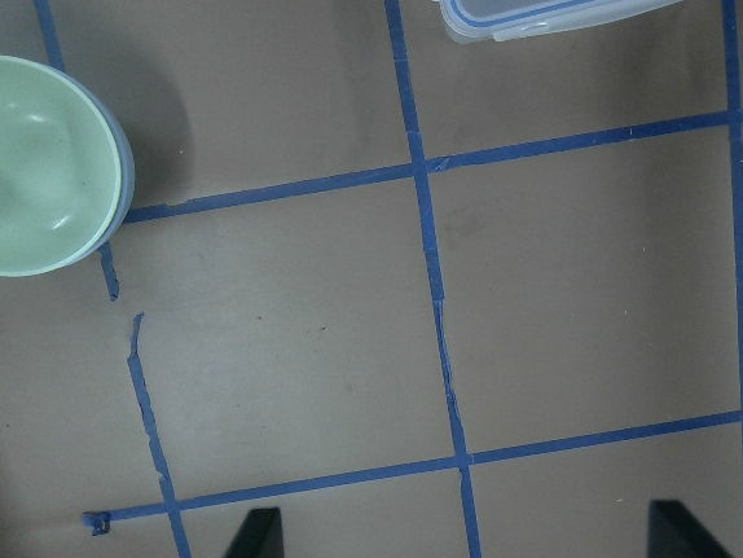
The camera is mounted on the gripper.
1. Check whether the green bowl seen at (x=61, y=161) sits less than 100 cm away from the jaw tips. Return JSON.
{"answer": true}
